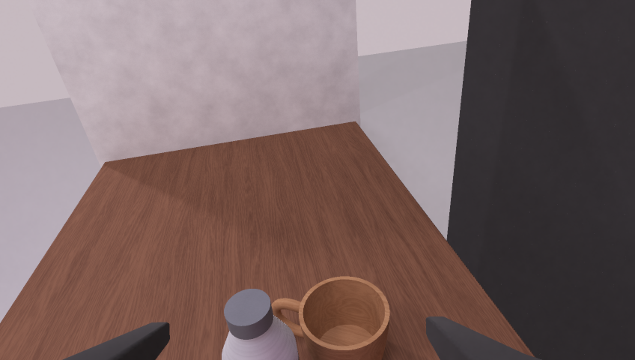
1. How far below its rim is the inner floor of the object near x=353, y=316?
2.2 in
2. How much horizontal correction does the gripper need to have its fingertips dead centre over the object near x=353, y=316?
5.0 in
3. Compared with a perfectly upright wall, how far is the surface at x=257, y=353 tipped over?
25 deg
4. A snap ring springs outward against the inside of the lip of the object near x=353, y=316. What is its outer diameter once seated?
2.8 in
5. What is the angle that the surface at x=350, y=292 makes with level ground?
85 deg
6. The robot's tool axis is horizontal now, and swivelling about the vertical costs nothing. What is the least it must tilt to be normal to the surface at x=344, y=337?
90 deg
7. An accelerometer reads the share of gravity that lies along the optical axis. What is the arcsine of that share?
31 deg
